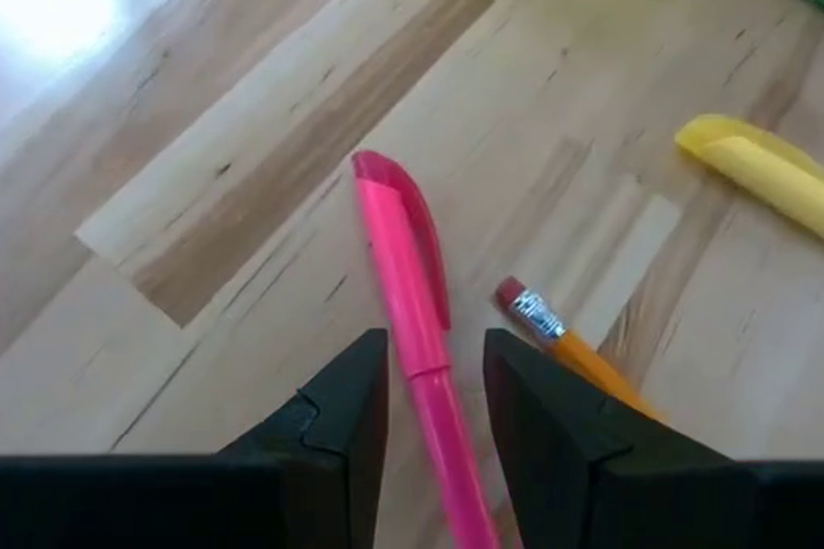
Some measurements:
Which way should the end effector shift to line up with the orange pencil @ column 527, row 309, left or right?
right
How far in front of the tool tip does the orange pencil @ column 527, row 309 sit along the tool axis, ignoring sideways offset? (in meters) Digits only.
0.026
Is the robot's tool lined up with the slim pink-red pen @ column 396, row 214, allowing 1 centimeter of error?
no
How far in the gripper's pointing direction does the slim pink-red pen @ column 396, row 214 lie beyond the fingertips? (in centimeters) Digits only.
3.7
